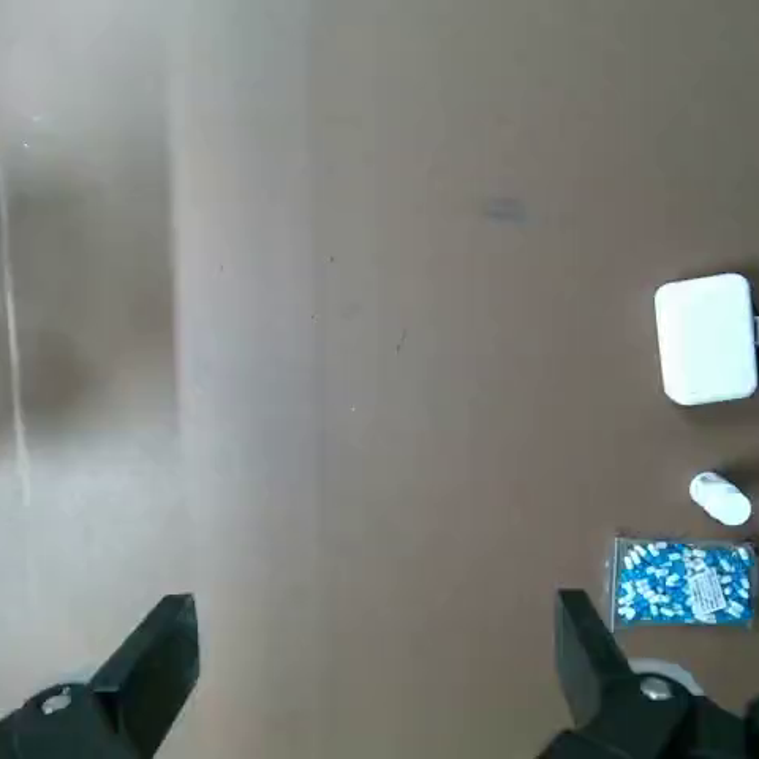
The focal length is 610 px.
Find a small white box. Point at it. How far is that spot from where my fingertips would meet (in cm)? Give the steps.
Where the fingertips would meet: pixel (381, 596), depth ≈ 15.6 cm
Small white box: pixel (706, 323), depth ≈ 51.5 cm
Forward = object depth - fingertip depth = 51.5 - 15.6 = 35.9 cm
Right of the fingertips ≈ 25.5 cm
Down from the fingertips ≈ -10.4 cm
Distance = √(forward² + right² + down²) = √(35.9² + 25.5² + (-10.4)²) = 45.2 cm
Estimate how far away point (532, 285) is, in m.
0.553
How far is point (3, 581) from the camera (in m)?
0.622
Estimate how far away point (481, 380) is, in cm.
56.7
